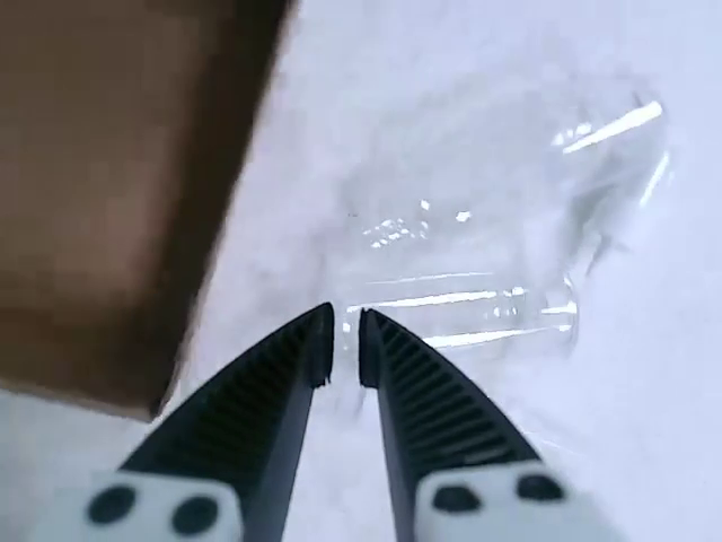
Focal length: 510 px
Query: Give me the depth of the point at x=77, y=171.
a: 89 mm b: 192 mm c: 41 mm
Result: b
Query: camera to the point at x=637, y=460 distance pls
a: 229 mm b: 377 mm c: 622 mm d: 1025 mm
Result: a
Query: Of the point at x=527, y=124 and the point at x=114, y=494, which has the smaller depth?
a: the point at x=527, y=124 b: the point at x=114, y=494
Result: b
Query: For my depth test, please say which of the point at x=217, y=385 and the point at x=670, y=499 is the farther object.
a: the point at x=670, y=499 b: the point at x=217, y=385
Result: a
